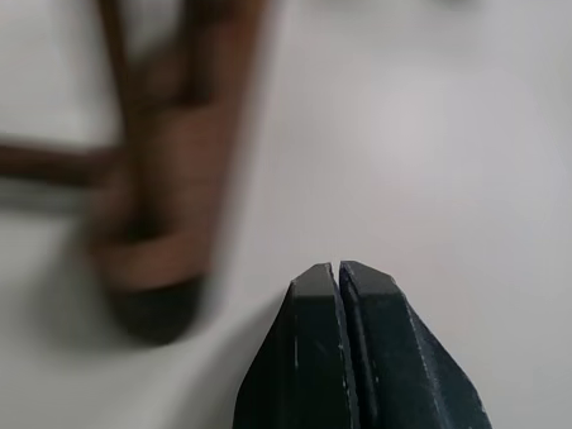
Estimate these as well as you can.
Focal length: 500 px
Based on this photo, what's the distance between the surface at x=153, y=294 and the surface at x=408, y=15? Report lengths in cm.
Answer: 16 cm.
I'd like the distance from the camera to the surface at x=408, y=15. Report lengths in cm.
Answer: 20 cm.
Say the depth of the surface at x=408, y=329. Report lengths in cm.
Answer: 7 cm.
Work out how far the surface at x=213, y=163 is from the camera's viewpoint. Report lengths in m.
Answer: 0.11 m.
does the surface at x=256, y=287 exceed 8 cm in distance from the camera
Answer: Yes.
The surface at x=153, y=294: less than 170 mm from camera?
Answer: Yes.
